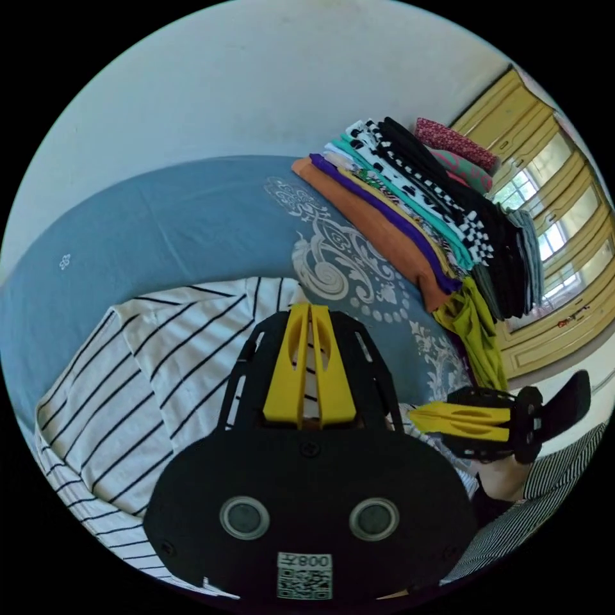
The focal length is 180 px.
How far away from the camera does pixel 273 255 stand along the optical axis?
0.976 ft

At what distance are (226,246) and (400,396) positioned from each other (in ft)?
1.31

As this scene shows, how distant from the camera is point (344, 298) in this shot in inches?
12.74

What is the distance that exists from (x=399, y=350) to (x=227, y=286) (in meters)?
0.33

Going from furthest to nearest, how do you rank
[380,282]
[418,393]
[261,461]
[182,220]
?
[380,282]
[418,393]
[182,220]
[261,461]

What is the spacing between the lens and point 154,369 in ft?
0.51

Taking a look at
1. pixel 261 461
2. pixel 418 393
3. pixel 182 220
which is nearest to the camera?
pixel 261 461

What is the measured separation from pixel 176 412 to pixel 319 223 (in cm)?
43.6

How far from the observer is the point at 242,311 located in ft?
0.72

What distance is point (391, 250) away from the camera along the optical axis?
0.42 m

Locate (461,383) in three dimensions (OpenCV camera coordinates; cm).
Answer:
(47.1, 21.7, 41.5)

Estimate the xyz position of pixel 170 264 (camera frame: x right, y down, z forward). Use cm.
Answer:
(-20.5, -7.2, 21.2)

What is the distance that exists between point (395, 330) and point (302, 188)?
0.44 meters

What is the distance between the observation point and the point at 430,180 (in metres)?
0.29

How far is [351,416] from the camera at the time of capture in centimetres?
6.2

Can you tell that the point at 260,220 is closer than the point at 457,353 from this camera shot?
Yes

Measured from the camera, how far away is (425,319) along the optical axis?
0.42 m

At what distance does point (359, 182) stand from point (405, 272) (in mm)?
262

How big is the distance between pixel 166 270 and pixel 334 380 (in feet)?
0.89

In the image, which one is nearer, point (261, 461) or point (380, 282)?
point (261, 461)

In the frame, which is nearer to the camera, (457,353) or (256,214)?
(256,214)

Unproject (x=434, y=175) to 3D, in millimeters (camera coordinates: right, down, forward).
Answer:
(283, -312, 276)

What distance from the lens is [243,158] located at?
387mm
